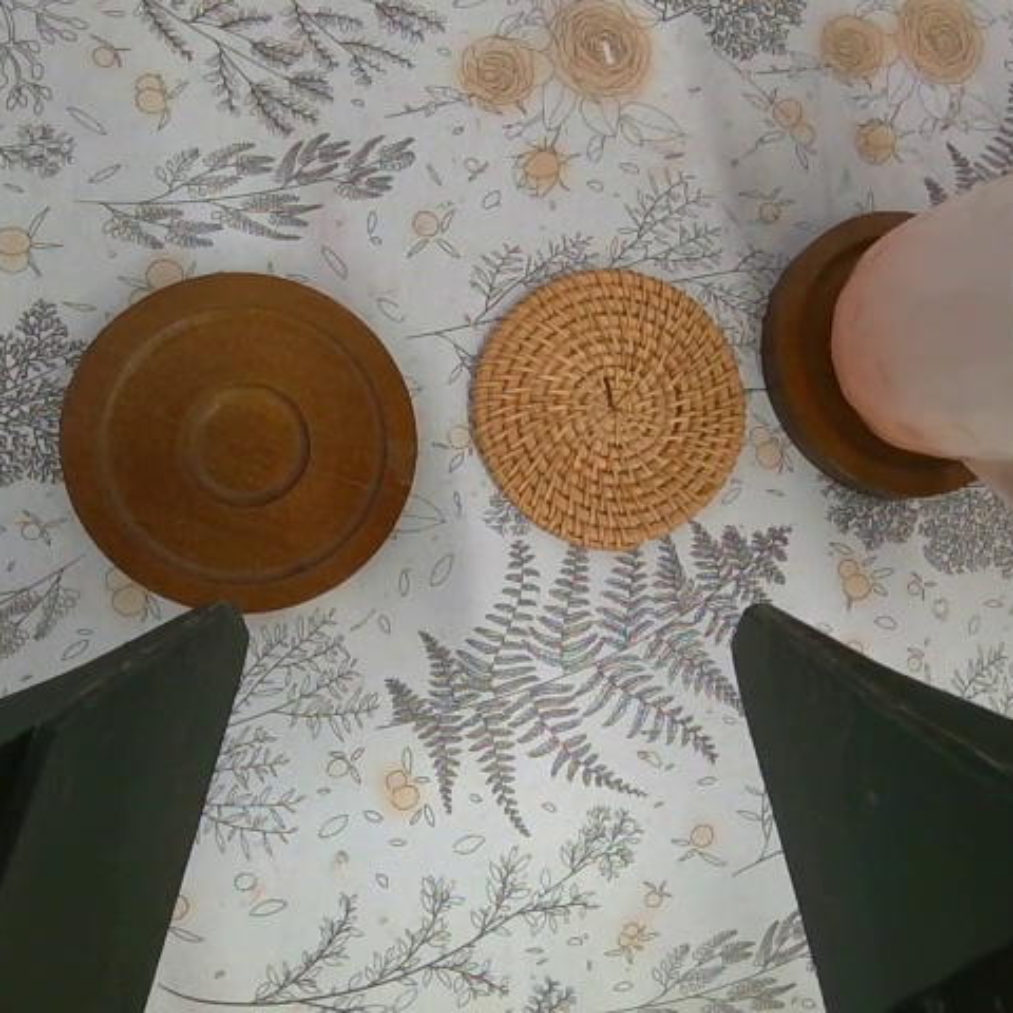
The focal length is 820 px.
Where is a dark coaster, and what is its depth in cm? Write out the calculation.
Location: (241, 433)
Endpoints: (62, 443), (416, 443)
Apparent size = 416 − 62 = 354 px
Physical size ≈ 10.8 cm
Depth = focal length × physical size ÷ apparent size = 820 × 10.8 ÷ 354 = 25.0 cm
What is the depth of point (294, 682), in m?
0.266
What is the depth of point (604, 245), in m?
0.298
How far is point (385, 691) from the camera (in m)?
0.271
